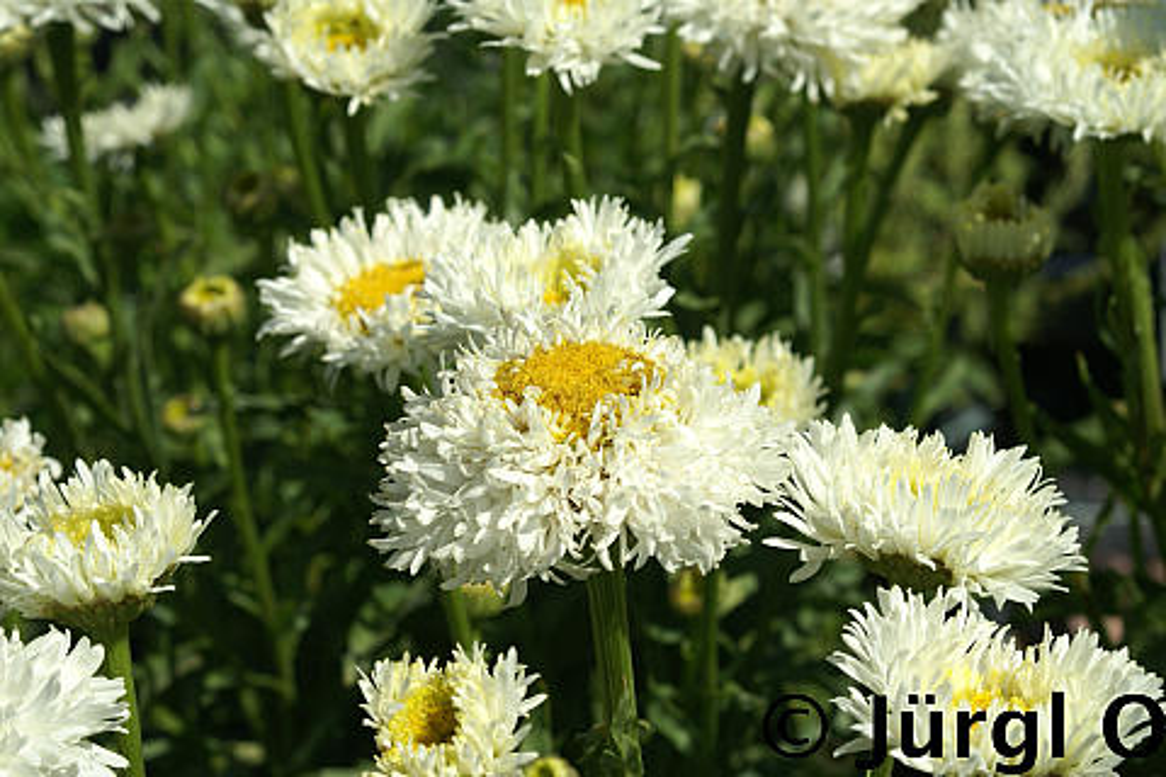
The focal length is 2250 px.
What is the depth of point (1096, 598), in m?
0.612
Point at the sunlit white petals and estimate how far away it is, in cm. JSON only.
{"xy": [926, 511], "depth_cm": 43.3}
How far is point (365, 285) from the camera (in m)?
0.552
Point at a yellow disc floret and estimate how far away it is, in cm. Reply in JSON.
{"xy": [574, 380], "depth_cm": 43.1}
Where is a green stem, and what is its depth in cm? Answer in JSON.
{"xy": [246, 523], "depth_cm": 62.6}
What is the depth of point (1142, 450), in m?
0.614
